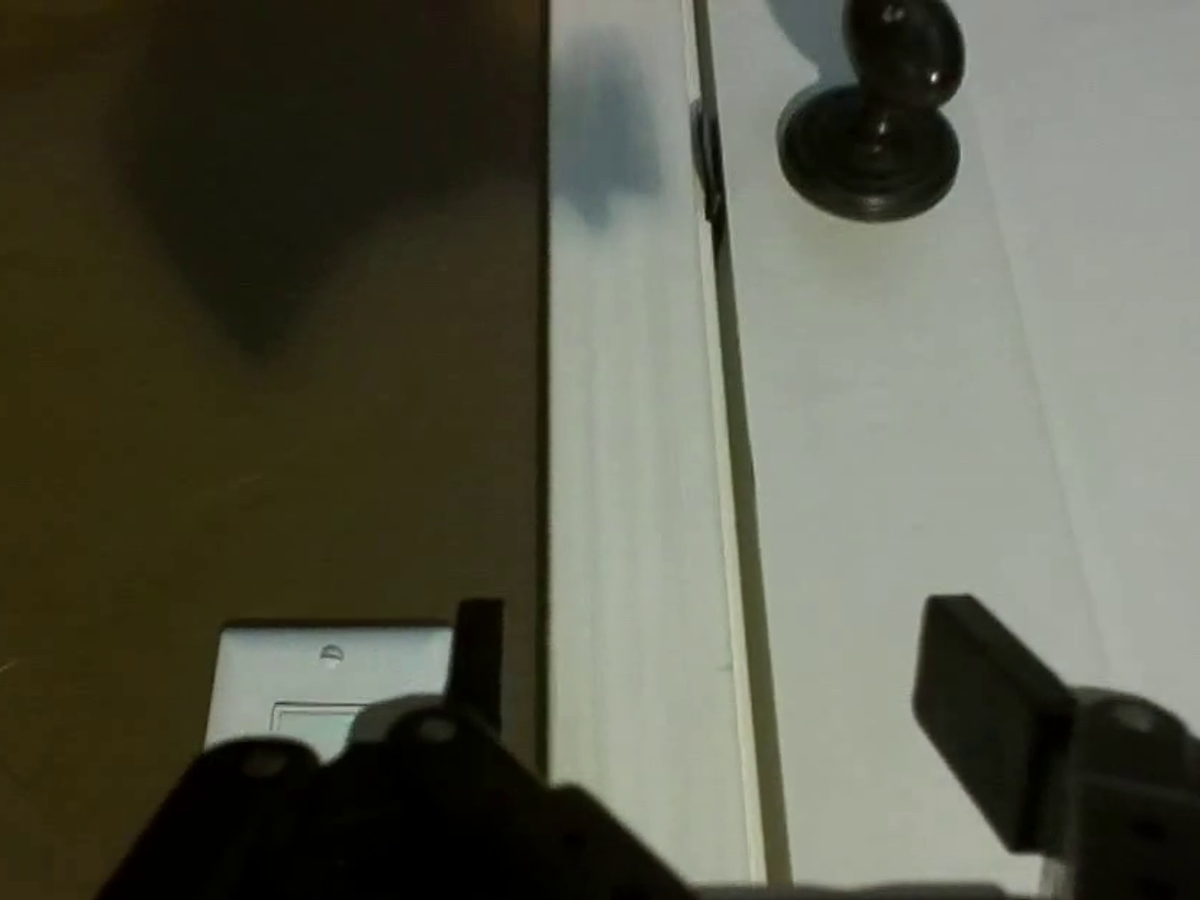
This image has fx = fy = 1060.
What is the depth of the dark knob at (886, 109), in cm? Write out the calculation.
Physical size ~ 5.7 cm
Opposite edges: (790, 105), (939, 112)
Size in pixels = sqrt((939 - 790)**2 + (112 - 105)**2) = 149 px
Distance = focal length * physical size / size in pixels = 1060 * 5.7 / 149 = 40.6 cm
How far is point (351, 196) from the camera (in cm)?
42.4
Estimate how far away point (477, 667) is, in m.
0.14
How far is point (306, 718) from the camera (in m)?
0.32
